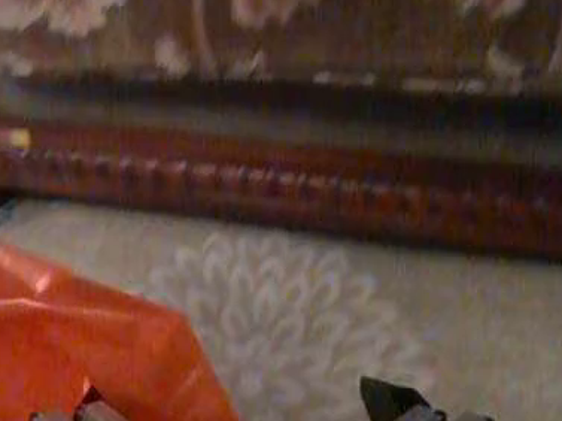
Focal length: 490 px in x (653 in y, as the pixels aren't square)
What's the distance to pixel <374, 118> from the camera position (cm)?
about 60.1 cm
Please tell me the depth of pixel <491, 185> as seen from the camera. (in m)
about 0.619 m
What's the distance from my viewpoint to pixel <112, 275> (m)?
about 0.707 m
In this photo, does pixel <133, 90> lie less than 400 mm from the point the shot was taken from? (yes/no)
no
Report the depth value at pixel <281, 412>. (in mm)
about 583 mm
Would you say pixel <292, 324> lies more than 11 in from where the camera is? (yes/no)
yes
